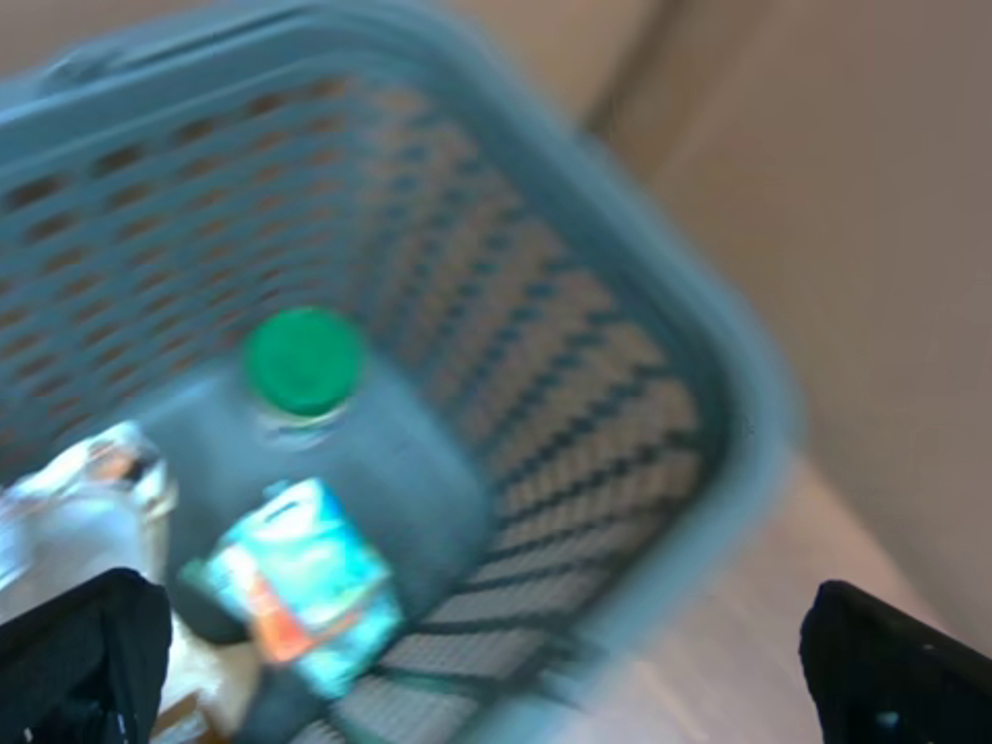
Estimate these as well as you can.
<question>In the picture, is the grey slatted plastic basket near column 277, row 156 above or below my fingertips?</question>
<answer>above</answer>
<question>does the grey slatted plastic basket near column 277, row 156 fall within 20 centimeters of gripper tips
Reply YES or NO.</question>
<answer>NO</answer>
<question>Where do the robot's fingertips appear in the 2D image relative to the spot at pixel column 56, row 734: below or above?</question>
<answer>above</answer>
